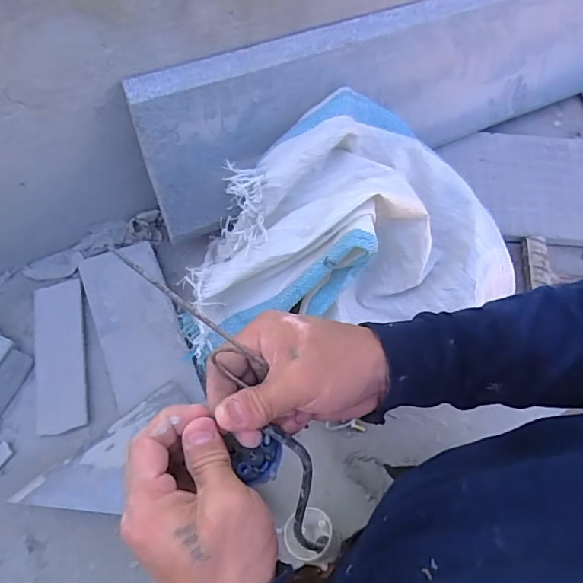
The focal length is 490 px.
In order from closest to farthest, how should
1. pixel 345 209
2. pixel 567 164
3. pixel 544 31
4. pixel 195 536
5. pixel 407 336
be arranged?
pixel 195 536 < pixel 407 336 < pixel 345 209 < pixel 544 31 < pixel 567 164

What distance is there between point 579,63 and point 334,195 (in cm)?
48.2

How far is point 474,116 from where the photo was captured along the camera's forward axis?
69.0 centimetres

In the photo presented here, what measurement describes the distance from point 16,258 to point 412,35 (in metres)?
0.543

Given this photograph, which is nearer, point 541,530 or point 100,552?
point 541,530

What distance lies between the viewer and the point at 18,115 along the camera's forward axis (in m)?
0.454

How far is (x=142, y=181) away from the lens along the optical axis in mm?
606

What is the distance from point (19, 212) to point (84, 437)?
0.856 feet

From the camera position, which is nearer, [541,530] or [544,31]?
[541,530]

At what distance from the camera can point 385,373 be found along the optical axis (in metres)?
0.301

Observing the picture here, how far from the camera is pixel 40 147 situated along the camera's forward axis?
1.623 feet

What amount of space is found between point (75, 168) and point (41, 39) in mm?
161

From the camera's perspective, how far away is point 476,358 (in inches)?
12.42

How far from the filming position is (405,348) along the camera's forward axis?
30.3 cm

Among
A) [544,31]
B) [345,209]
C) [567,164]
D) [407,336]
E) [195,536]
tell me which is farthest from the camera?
[567,164]

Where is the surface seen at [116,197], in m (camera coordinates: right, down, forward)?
(-0.216, -0.116, 0.609)

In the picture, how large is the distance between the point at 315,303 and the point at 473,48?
38.0 centimetres

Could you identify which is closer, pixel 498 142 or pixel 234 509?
pixel 234 509

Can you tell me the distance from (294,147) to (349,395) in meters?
0.291

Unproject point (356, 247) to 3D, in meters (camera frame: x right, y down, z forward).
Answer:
(0.063, -0.042, 0.478)

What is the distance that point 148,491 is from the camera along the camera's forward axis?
0.254m

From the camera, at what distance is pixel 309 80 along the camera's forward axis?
53.9 centimetres

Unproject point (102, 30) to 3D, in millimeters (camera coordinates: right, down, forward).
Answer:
(-161, -222, 420)
